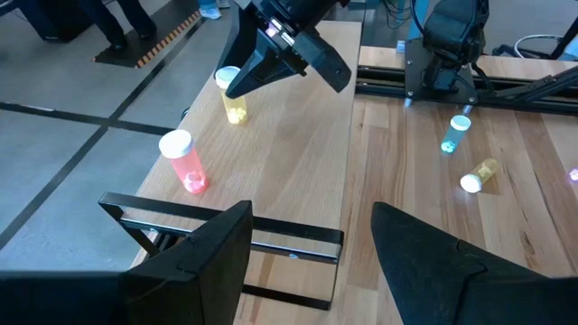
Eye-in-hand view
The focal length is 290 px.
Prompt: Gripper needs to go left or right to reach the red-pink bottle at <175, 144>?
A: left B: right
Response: A

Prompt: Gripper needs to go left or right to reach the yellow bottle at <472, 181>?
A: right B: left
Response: A

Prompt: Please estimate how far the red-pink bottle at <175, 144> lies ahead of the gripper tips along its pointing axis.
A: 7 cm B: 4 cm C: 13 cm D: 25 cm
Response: C

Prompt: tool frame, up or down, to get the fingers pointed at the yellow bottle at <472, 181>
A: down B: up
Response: A

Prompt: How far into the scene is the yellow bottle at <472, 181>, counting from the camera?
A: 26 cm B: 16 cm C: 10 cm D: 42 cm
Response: D

